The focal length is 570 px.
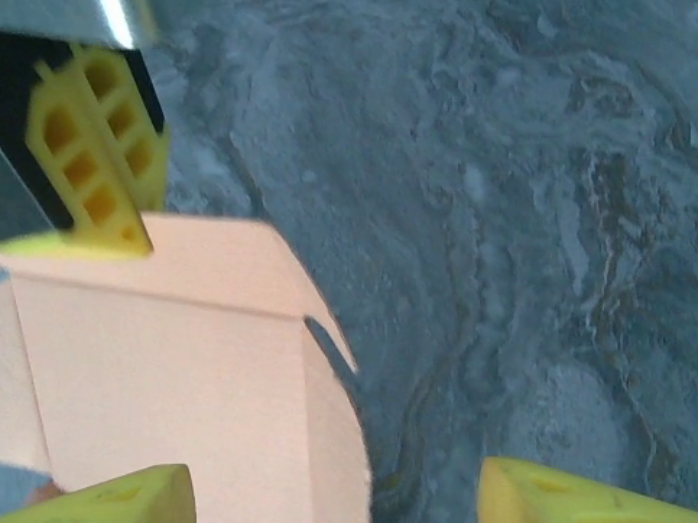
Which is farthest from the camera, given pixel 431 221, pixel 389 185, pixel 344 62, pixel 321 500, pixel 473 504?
pixel 344 62

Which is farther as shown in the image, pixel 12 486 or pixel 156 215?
pixel 12 486

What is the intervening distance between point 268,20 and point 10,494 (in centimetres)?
43.5

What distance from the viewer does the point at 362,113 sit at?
17.03 inches

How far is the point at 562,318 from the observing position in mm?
311

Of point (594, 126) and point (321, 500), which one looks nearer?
point (321, 500)

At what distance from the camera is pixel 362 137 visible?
0.416m

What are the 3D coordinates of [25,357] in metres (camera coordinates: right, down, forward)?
(-0.134, 0.040, 0.227)

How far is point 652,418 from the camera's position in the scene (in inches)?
10.78

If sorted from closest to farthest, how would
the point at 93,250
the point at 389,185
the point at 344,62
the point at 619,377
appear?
1. the point at 93,250
2. the point at 619,377
3. the point at 389,185
4. the point at 344,62

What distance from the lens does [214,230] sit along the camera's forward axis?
152 millimetres

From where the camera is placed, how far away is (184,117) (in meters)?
0.462

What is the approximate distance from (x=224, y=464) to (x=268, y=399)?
0.039 metres

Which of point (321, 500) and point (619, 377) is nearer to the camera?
point (321, 500)

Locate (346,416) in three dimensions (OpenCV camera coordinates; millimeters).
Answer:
(-1, 43, 156)

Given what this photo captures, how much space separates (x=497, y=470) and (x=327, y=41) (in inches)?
18.46

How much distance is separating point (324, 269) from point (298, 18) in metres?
0.288

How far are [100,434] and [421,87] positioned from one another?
33.7cm

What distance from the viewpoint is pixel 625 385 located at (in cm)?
28.5

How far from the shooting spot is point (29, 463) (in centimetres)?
24.3

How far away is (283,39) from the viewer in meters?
0.506

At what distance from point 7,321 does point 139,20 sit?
7.49 inches

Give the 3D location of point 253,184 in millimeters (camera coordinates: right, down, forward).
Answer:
(-69, -55, 405)
